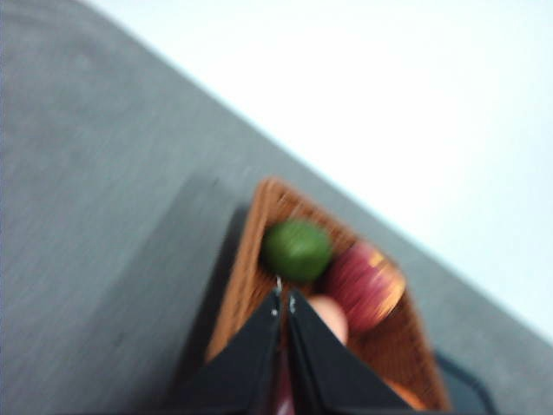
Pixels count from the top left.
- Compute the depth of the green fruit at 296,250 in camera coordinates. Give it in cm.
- 35.2 cm
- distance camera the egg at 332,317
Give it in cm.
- 31.9 cm
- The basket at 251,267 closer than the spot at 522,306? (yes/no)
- yes
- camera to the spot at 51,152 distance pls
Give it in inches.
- 13.3 in
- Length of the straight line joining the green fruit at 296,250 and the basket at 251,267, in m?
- 0.090 m
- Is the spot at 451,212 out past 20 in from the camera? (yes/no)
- yes
